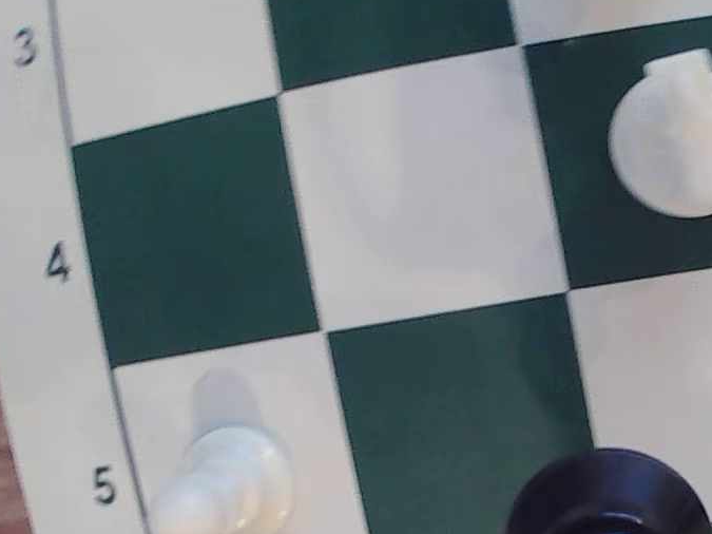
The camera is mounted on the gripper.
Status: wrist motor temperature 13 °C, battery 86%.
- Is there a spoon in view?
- No, there is no spoon in view.
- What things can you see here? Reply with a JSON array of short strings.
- ["green and white chessboard", "white chess piece at the lower left", "white piece at the right edge", "round black object at the bottom edge", "printed numbers 3, 4 and 5"]
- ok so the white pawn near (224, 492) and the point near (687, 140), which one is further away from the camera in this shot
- The white pawn.
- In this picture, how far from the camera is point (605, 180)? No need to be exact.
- 0.18 m.
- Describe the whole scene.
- This is a close view from above of part of a green and white chessboard, tilted in the frame, with the numbers 3, 4 and 5 printed along its left border. A white chess piece stands at the lower left and another white piece is cut off by the right edge. A round, glossy black object is partly visible at the bottom.
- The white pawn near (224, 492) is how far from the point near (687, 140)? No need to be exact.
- 0.08 m.
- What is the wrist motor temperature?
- The wrist motor temperature is 13 °C.
